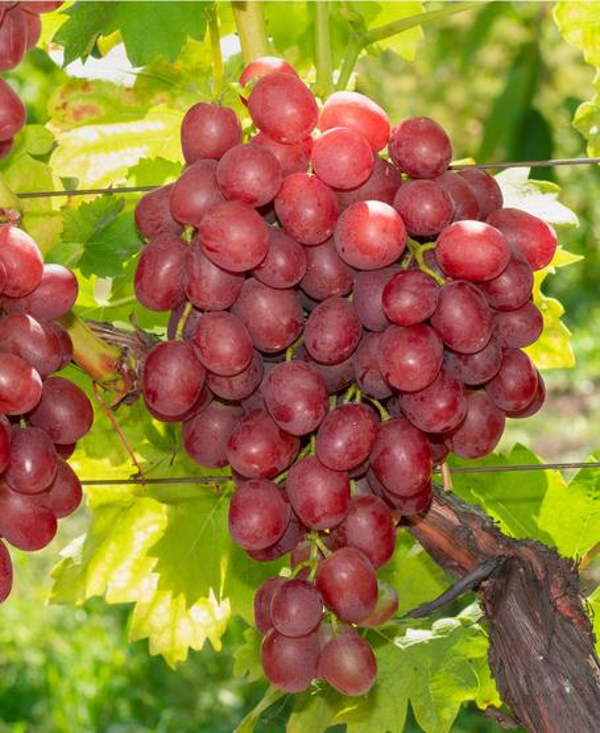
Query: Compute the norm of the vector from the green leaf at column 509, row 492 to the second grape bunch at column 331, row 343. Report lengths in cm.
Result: 21.2 cm
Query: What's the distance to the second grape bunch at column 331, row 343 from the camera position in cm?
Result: 64.5 cm
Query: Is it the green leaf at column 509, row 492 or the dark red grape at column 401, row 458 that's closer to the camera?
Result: the dark red grape
